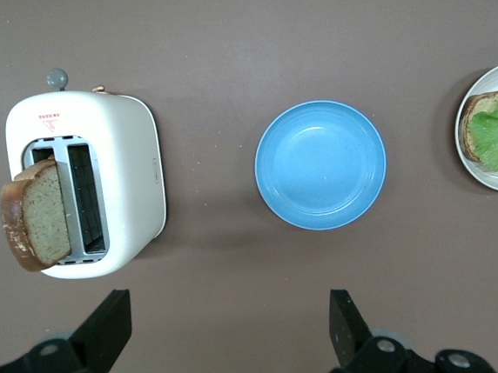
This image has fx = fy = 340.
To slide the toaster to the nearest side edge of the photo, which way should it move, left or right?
left
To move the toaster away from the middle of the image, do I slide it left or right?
left
